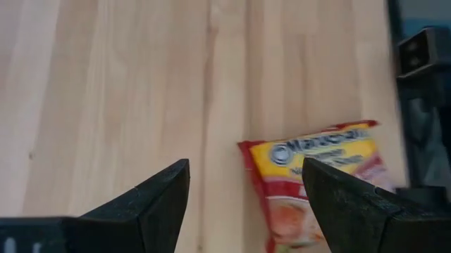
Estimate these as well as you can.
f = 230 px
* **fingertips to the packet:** 14.8 cm
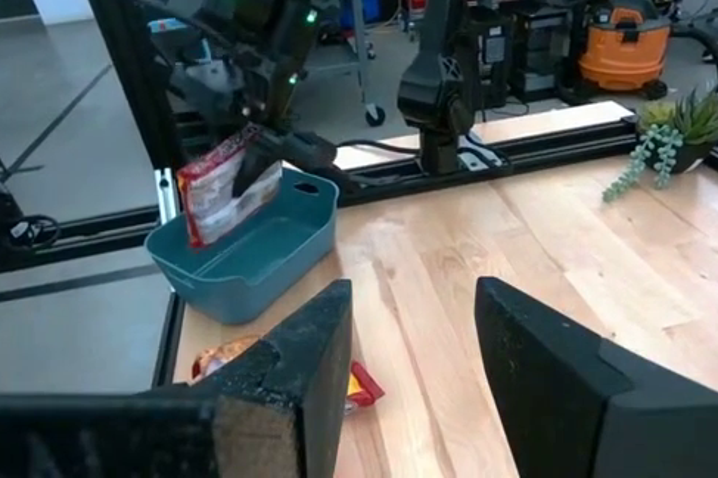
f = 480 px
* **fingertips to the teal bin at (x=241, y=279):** 38.2 cm
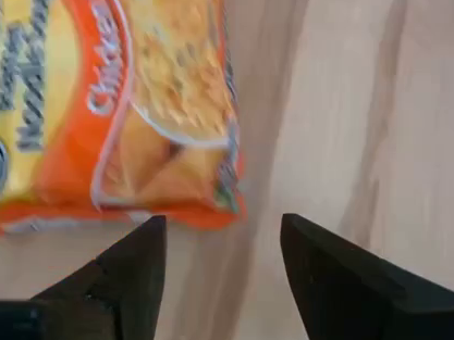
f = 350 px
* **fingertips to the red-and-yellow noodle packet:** 5.4 cm
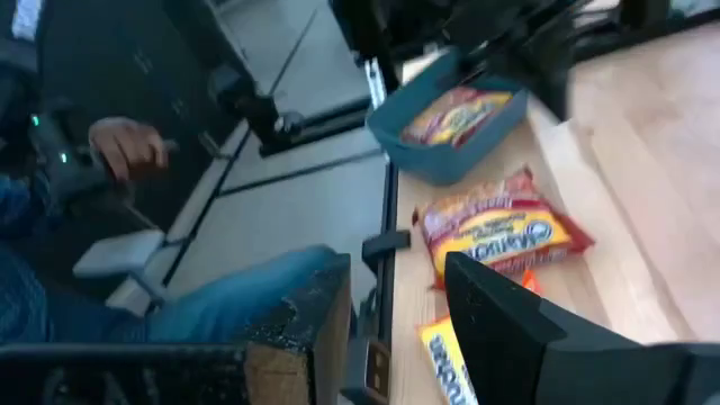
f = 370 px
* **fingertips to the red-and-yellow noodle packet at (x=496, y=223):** 26.1 cm
